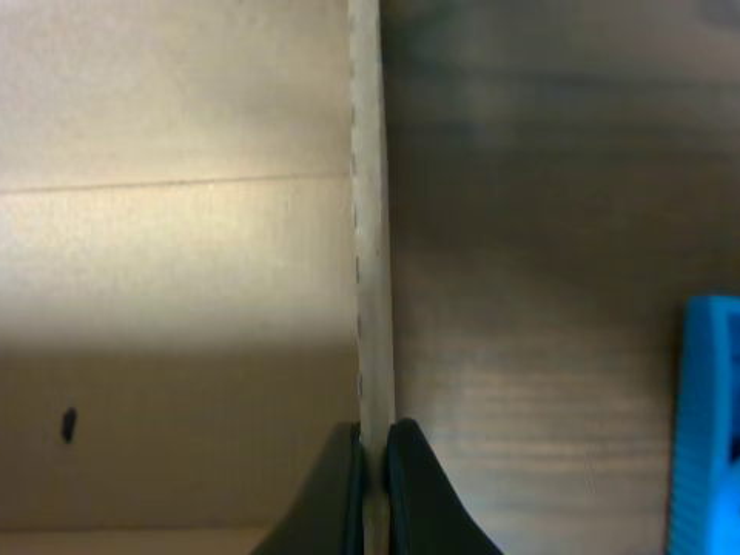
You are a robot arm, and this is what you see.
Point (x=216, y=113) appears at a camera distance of 15.3 centimeters.
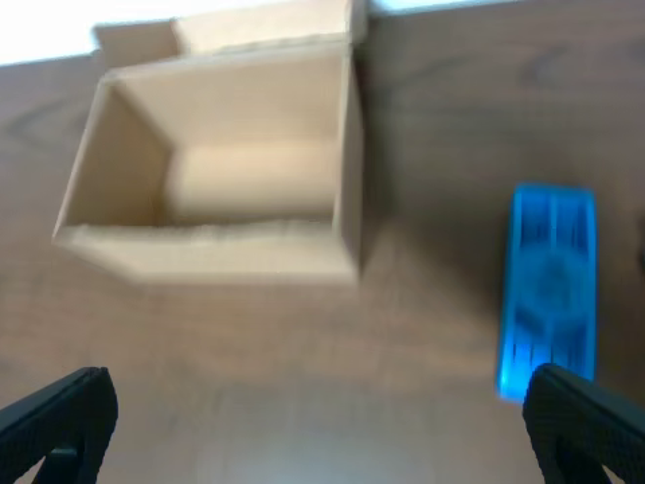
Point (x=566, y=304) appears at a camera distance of 27.6 centimeters.
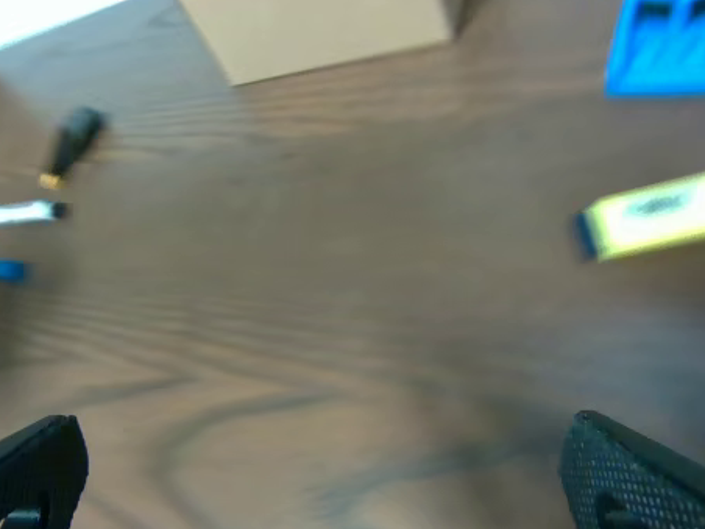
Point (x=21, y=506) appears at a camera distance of 7.5 centimeters.
